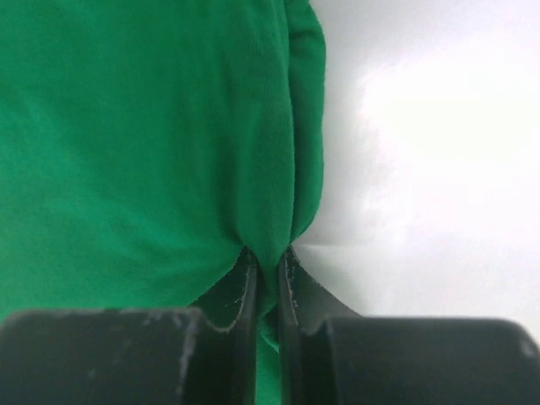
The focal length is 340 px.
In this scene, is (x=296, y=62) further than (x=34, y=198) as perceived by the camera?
No

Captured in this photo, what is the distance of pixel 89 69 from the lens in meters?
0.147

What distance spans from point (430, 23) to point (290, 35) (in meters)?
0.055

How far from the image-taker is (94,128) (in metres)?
0.156

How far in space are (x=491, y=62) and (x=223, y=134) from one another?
11.5cm

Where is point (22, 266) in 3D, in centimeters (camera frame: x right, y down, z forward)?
(-13.3, 3.4, 18.3)

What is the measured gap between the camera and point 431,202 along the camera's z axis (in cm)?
16.5

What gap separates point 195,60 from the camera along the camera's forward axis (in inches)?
5.62

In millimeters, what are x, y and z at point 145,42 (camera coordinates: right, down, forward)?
(-51, -66, 143)

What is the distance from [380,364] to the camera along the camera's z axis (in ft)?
0.099

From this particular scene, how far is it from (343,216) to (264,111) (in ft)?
0.217

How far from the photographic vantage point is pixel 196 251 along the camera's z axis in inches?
6.59

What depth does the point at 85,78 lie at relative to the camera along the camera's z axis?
0.149 meters

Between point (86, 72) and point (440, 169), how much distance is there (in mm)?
163

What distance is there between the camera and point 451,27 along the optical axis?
0.446 feet

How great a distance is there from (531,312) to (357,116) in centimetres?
15.0

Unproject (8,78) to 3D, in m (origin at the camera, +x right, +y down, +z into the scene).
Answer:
(-0.112, -0.053, 0.147)

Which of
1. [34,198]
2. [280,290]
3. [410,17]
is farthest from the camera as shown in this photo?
[34,198]

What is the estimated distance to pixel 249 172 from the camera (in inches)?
5.77

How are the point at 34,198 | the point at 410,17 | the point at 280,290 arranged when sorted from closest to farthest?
the point at 280,290 → the point at 410,17 → the point at 34,198

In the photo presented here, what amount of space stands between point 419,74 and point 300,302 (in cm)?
11.3

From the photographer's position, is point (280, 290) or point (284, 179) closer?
point (280, 290)

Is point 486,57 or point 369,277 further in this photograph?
point 369,277
